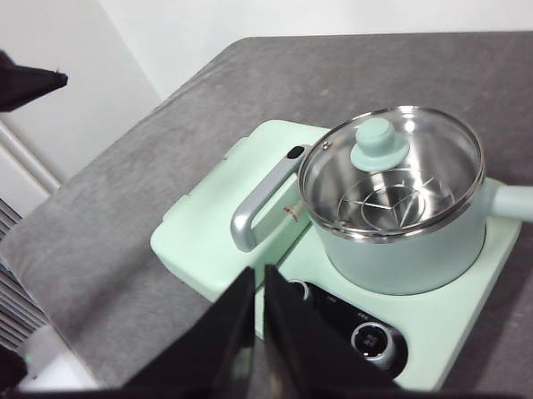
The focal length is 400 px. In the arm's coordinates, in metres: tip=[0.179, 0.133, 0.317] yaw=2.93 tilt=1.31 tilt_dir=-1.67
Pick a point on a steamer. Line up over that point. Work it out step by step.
Steamer: pixel (393, 202)
Going straight down, the gripper lands: below the image
Error right in the image ≈ 0.059 m
Error up in the image ≈ 0.198 m
Image right, in the arm's axes = (cos(yaw), sin(yaw)) = (cos(2.93), sin(2.93)) = (-0.978, 0.210)
Image up, in the arm's axes = (-sin(yaw), cos(yaw)) = (-0.210, -0.978)
Move = error right · image right + error up · image up = 0.059 · (-0.978, 0.210) + 0.198 · (-0.210, -0.978) = (-0.099, -0.181) m
New position = tip + move = (0.179, 0.133) + (-0.099, -0.181) = (0.080, -0.048) m
Length of the move = √((-0.099)² + (-0.181)²) = 0.206 m
Already lined up (within 0.02 m)? 0.206 ≥ 0.02, so no
